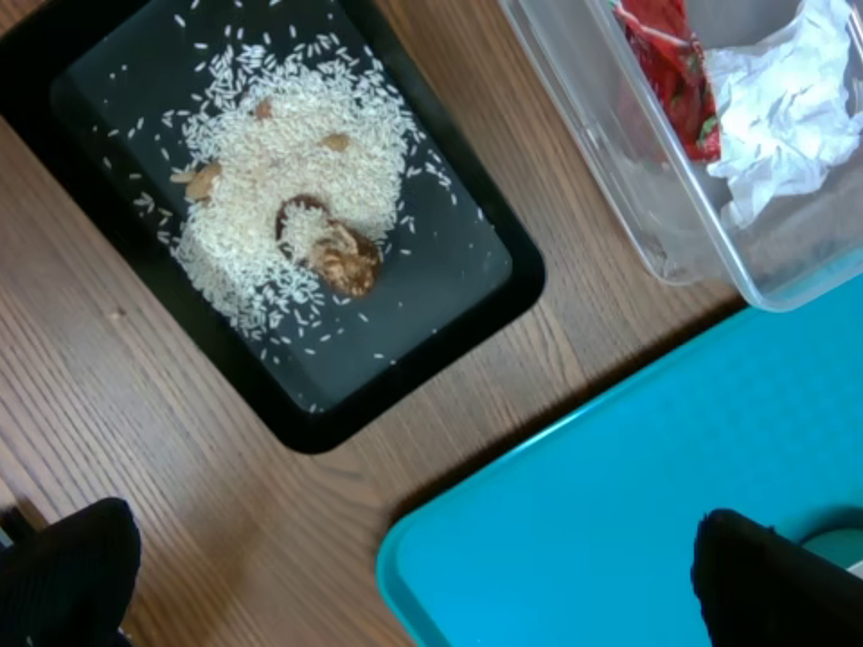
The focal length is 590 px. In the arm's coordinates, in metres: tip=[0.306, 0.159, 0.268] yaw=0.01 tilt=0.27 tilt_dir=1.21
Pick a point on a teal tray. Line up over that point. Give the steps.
Teal tray: pixel (802, 421)
Where the gripper would land: (374, 290)
Error right in the picture ≈ 0.297 m
Error up in the picture ≈ -0.094 m
Picture right, in the arm's axes = (cos(yaw), sin(yaw)) = (cos(0.01), sin(0.01)) = (1.000, 0.010)
Picture up, in the arm's axes = (-sin(yaw), cos(yaw)) = (-0.010, 1.000)
Move = error right × picture right + error up × picture up = 0.297 × (1.000, 0.010) + (-0.094) × (-0.010, 1.000) = (0.298, -0.091) m
New position = tip + move = (0.306, 0.159) + (0.298, -0.091) = (0.604, 0.068) m
Length of the move = √(0.298² + (-0.091)²) = 0.312 m
Already lined up (within 0.02 m)? 0.312 ≥ 0.02, so no
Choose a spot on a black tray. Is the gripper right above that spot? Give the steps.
Black tray: pixel (90, 65)
Where the gripper would land: (374, 290)
Error right in the picture ≈ -0.156 m
Error up in the picture ≈ 0.127 m
Picture right, in the arm's axes = (cos(yaw), sin(yaw)) = (cos(0.01), sin(0.01)) = (1.000, 0.010)
Picture up, in the arm's axes = (-sin(yaw), cos(yaw)) = (-0.010, 1.000)
Move = error right × picture right + error up × picture up = -0.156 × (1.000, 0.010) + 0.127 × (-0.010, 1.000) = (-0.157, 0.125) m
New position = tip + move = (0.306, 0.159) + (-0.157, 0.125) = (0.149, 0.284) m
Length of the move = √((-0.157)² + 0.125²) = 0.201 m
Lined up (within 0.02 m)? 0.201 ≥ 0.02, so no
